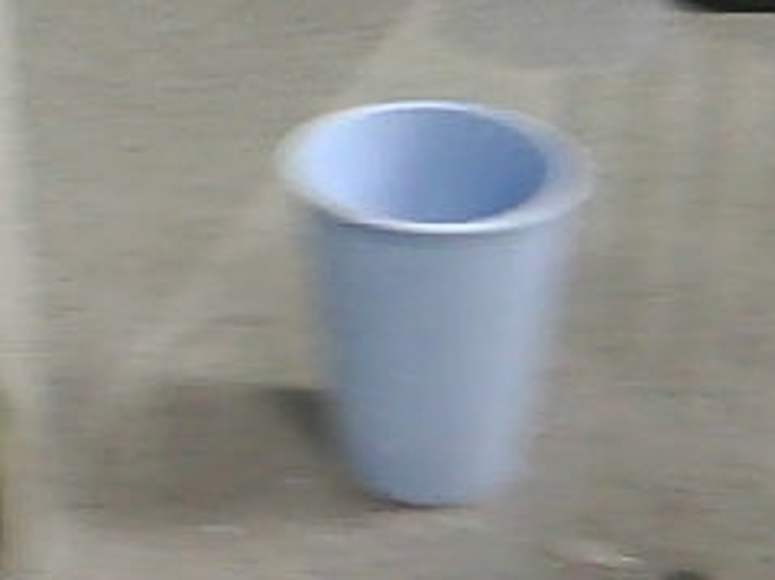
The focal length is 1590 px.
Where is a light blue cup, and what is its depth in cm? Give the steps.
Position in the image: (462, 348)
Endpoints: (420, 101), (502, 484)
Size in the image = sqrt((502 - 420)^2 + (484 - 101)^2) = 392 px
Physical size ≈ 12.2 cm
Distance = focal length * physical size / size in the image = 1590 * 12.2 / 392 = 49.5 cm
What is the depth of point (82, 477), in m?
0.500
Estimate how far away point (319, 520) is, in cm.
48.3
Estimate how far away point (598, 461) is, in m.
0.509
